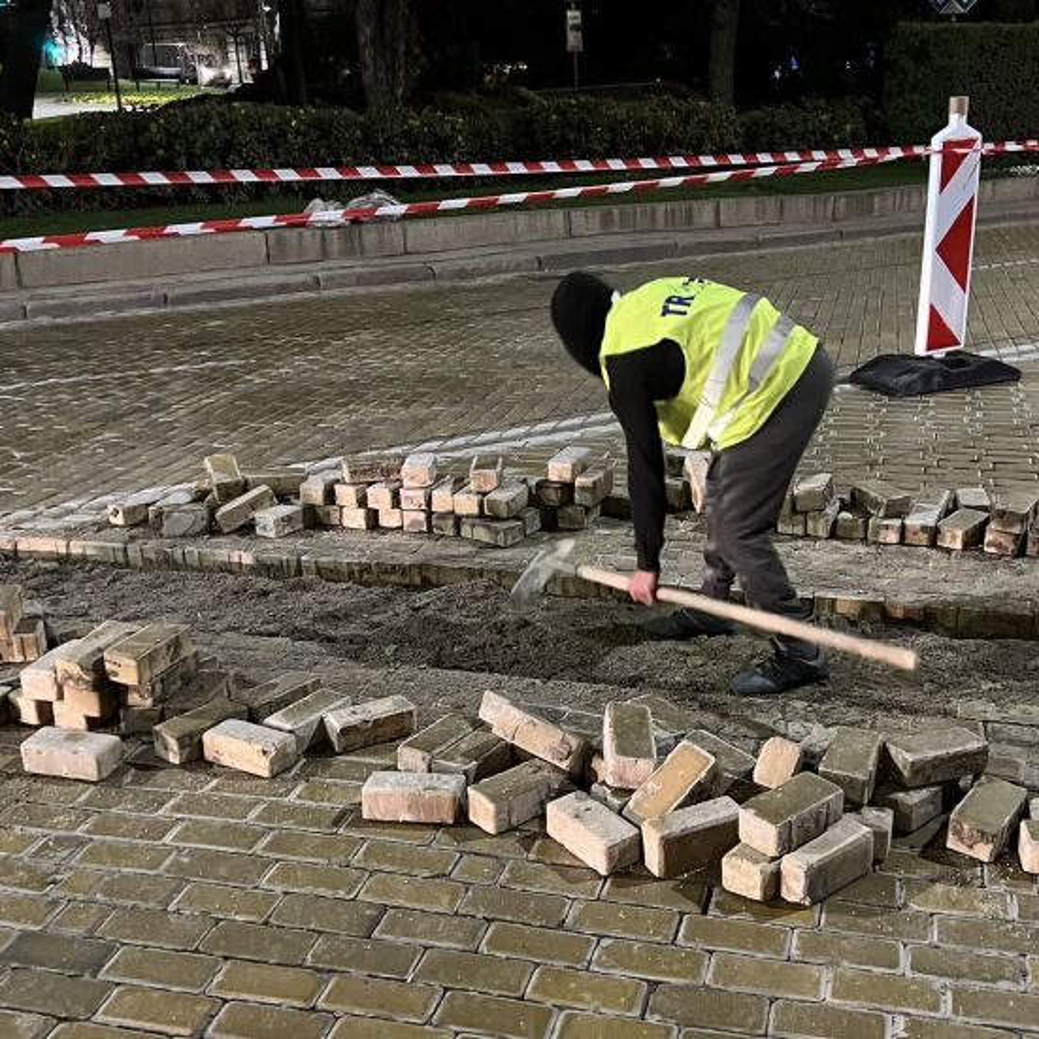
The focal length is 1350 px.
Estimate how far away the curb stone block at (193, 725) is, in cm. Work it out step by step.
Endpoints: (153, 750), (247, 712)
Physical span ~ 32.0 cm
Span in pixels = sqrt((247 - 153)**2 + (750 - 712)**2) = 101 px
Distance = focal length * physical span / span in pixels = 1350 * 32.0 / 101 = 427.7 cm
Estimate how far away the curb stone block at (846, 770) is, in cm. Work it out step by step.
Endpoints: (869, 730), (850, 804)
Physical span ~ 21.5 cm
Span in pixels = sqrt((869 - 850)**2 + (804 - 730)**2) = 76 px
Distance = focal length * physical span / span in pixels = 1350 * 21.5 / 76 = 381.9 cm
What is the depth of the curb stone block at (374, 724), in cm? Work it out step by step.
Endpoints: (325, 735), (416, 711)
Physical span ~ 29.8 cm
Span in pixels = sqrt((416 - 325)**2 + (735 - 711)**2) = 94 px
Distance = focal length * physical span / span in pixels = 1350 * 29.8 / 94 = 428.0 cm
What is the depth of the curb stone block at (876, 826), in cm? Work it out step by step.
Endpoints: (877, 807), (877, 865)
Physical span ~ 15.9 cm
Span in pixels = 865 - 807 = 58 px
Distance = focal length * physical span / span in pixels = 1350 * 15.9 / 58 = 370.1 cm
